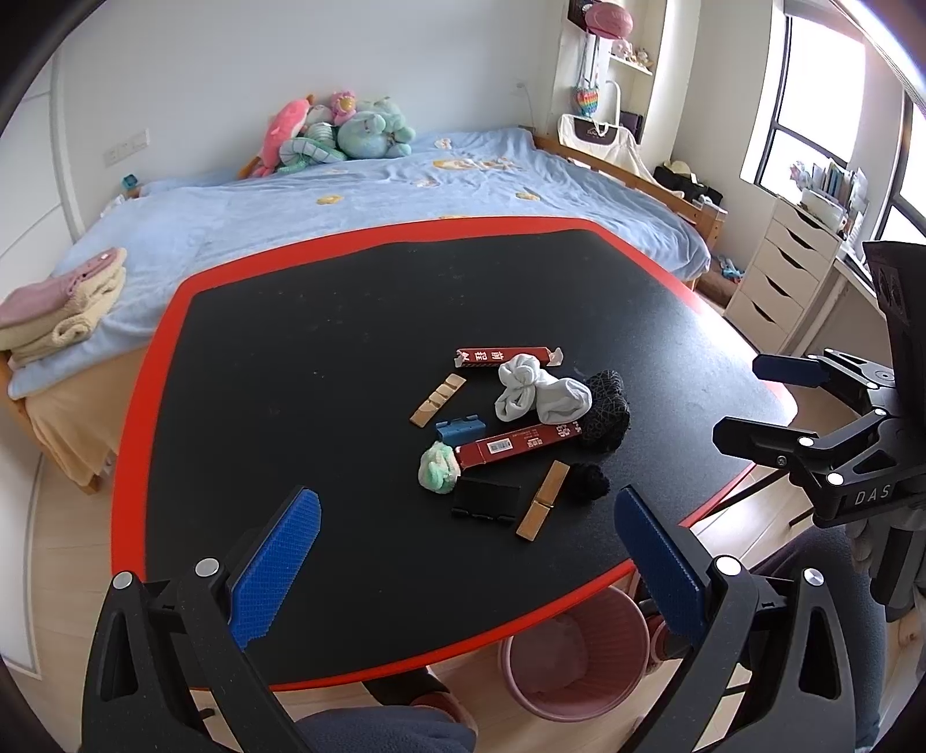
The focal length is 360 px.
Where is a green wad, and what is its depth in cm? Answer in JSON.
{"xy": [437, 467], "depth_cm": 21.8}
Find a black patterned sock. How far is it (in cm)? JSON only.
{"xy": [605, 408], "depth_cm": 24.3}
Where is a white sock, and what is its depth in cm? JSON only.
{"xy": [541, 390], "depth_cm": 24.7}
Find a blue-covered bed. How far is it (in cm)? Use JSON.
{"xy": [359, 196], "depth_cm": 77.9}
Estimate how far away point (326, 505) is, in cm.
21.1
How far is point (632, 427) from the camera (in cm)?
27.4
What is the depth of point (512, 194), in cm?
86.9
